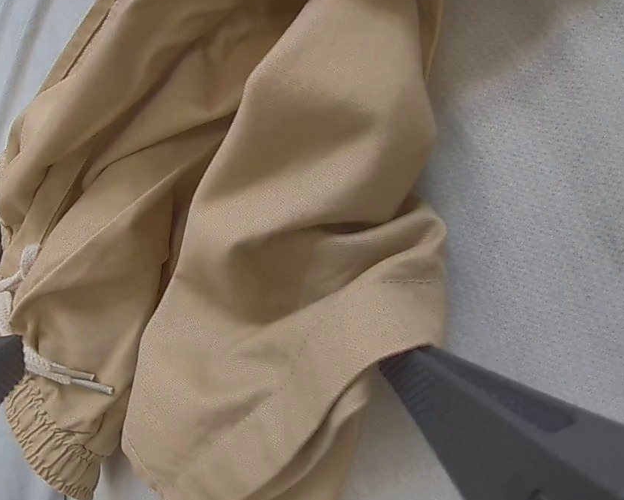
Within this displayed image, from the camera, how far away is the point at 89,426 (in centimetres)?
16.6

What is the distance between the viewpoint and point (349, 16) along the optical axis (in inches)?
3.92

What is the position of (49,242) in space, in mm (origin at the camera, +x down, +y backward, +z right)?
(2, -155, -120)

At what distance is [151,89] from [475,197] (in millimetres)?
119

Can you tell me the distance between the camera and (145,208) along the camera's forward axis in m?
0.149

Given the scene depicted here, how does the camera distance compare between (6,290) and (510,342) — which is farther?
(6,290)

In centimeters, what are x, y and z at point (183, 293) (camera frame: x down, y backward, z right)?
(1.7, -13.6, -4.5)

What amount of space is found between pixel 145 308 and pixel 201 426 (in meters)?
0.068

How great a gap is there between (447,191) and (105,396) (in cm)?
17.0

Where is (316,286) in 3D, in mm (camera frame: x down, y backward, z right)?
(11, -122, 2)

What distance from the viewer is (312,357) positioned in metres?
0.115

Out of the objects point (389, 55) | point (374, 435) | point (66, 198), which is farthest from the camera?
point (66, 198)

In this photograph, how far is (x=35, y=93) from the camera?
288 mm

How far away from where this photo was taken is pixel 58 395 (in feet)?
0.539

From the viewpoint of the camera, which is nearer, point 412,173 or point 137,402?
point 412,173

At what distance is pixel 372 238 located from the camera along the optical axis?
0.112 m

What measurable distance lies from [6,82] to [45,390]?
0.391 metres

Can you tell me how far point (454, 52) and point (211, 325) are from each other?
0.128m

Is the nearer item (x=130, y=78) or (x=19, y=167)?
(x=130, y=78)

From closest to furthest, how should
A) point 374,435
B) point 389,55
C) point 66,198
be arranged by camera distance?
point 389,55, point 374,435, point 66,198

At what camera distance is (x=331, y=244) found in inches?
4.52

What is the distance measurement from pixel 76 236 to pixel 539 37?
197 millimetres

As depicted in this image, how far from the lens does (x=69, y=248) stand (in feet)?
0.495
